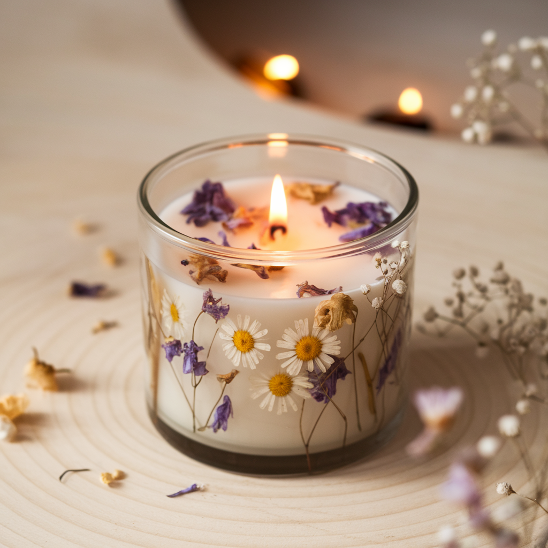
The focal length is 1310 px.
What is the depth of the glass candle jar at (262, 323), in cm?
39.1
